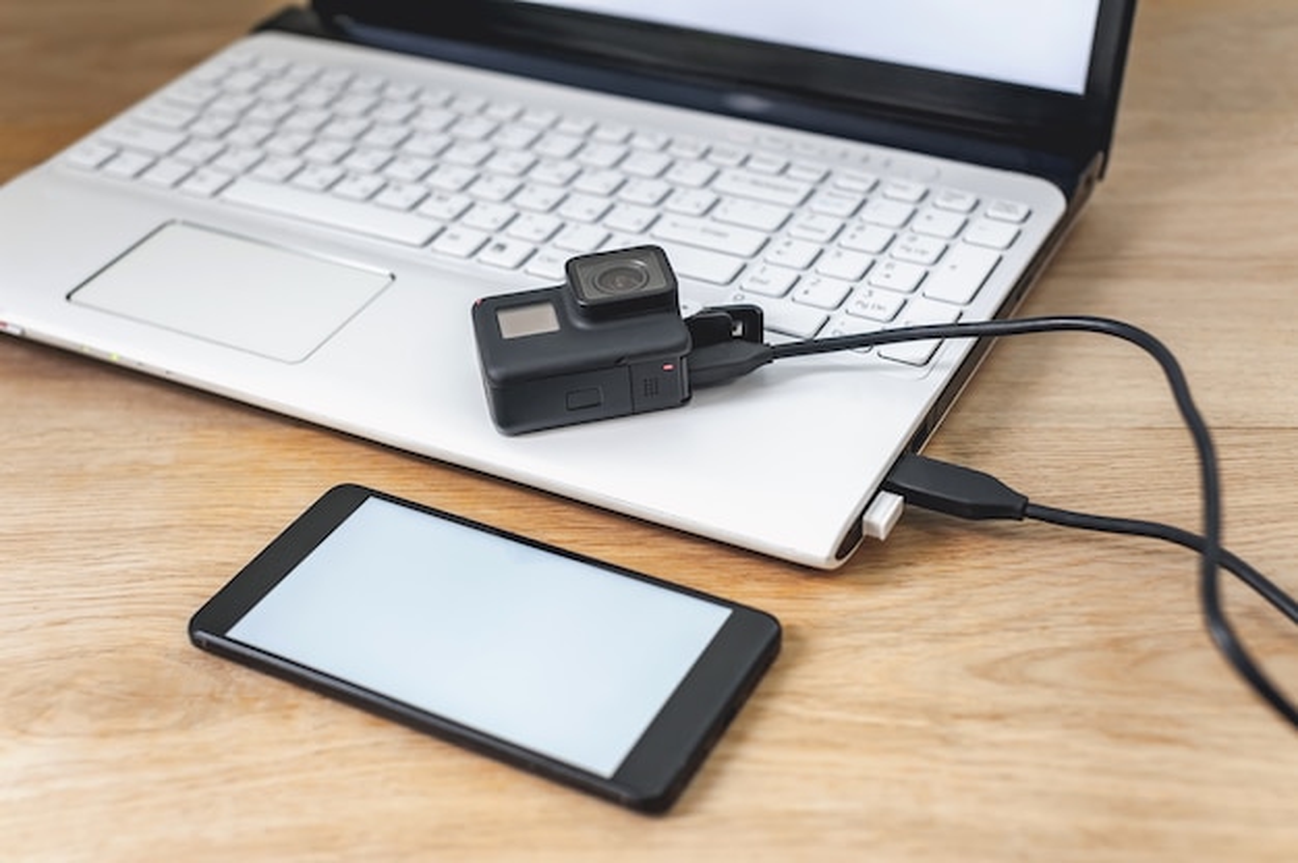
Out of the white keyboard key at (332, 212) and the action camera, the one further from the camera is the white keyboard key.
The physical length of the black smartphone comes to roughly 136 mm.
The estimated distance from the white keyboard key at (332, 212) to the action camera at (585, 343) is 143 mm.
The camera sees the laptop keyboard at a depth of 733 mm.
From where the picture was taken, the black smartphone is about 582 mm away.
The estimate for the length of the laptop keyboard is 305 mm.
